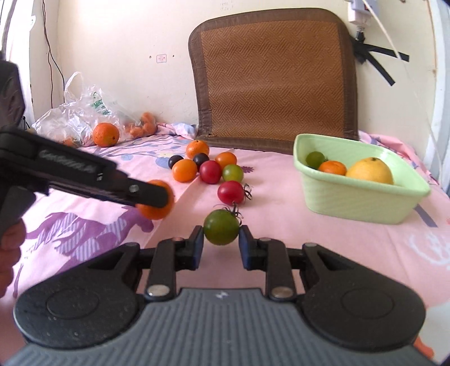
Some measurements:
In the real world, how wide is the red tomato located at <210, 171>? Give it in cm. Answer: roughly 2.9 cm
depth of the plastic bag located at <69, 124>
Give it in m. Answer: Approximately 0.479 m.
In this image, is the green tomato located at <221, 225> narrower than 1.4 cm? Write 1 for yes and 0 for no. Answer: 0
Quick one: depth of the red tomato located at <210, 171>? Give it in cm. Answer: Estimated at 26.8 cm.
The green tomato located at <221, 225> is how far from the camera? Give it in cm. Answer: 13.7 cm or so.
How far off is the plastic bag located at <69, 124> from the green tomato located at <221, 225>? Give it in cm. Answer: Around 58.6 cm.
